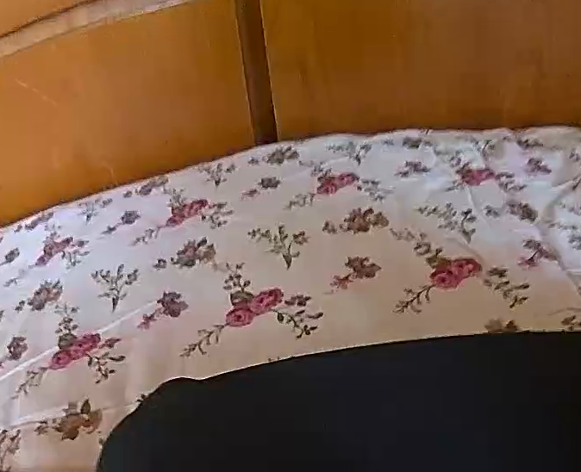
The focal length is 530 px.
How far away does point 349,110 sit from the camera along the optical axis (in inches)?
17.06

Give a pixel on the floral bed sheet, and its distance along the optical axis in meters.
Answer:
(304, 245), 0.296 meters

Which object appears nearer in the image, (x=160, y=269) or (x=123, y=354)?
(x=123, y=354)

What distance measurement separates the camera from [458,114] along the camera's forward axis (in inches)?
17.21

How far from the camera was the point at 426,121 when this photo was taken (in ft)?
1.441

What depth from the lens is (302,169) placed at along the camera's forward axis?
37.6 cm

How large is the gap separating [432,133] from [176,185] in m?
0.198

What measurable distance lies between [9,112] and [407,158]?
12.93 inches

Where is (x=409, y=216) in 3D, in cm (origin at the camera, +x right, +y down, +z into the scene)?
(6.8, -1.2, 30.6)

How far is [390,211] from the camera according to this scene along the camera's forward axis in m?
0.314

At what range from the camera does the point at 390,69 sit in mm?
416

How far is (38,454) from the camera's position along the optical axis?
0.211 m

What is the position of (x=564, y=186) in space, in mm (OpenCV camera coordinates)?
(179, -43, 325)

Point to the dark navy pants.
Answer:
(477, 450)

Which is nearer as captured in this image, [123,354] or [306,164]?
[123,354]

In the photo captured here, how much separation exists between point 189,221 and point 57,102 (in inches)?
7.14

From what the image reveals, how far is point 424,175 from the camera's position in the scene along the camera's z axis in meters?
0.350

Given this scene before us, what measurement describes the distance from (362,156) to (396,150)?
2.6cm

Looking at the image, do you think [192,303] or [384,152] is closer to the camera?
[192,303]
